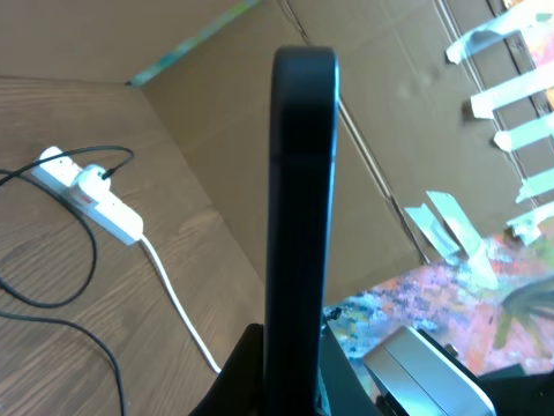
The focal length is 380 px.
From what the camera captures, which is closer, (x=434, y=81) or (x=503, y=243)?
(x=434, y=81)

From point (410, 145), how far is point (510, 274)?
1.485 ft

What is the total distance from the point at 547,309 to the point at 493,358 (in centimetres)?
20.7

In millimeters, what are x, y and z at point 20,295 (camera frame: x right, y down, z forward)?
(-310, 105, 445)

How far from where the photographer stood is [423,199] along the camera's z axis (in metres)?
0.99

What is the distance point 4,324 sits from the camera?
417 mm

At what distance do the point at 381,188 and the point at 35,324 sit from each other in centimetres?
81.7

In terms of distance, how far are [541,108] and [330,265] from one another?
2.139 ft

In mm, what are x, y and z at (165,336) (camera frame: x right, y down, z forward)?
(-192, 221, 640)

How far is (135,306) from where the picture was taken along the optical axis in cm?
61.0

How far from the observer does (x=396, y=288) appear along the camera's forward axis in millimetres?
1078

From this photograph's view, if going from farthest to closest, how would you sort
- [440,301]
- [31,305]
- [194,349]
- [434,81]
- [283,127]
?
[440,301]
[434,81]
[194,349]
[31,305]
[283,127]

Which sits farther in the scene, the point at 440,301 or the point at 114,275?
the point at 440,301

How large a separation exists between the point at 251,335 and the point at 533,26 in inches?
41.90

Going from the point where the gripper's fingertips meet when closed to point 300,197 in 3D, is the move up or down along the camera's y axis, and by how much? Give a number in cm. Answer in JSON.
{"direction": "up", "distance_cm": 3.6}

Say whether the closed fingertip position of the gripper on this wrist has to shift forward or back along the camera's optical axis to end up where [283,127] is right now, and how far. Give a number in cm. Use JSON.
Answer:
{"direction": "back", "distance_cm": 3.9}

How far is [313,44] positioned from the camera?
3.035ft

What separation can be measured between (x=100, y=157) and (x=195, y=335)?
38.6 centimetres

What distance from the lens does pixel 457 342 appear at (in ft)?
3.60

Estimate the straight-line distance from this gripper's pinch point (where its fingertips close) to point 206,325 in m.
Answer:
0.71

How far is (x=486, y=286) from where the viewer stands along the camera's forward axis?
40.76 inches

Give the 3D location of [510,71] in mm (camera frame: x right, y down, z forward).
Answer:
(550, -322, 882)

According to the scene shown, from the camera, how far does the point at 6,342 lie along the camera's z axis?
1.345 feet

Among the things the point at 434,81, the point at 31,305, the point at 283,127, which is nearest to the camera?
the point at 283,127

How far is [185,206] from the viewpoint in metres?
0.92

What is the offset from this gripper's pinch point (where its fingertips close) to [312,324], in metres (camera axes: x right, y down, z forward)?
(0.008, -0.014, -0.031)

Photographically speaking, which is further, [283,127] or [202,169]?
[202,169]
